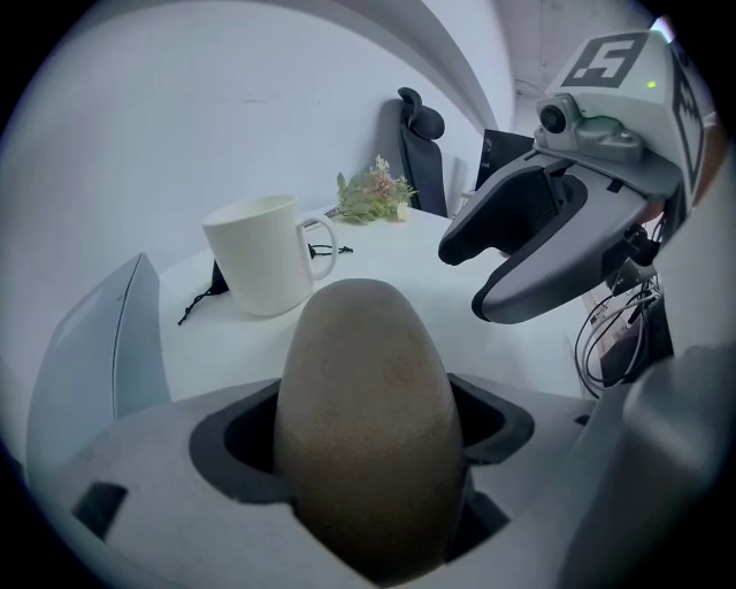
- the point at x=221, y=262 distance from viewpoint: 111 mm
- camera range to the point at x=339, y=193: 337 mm
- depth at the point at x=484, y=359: 124 mm
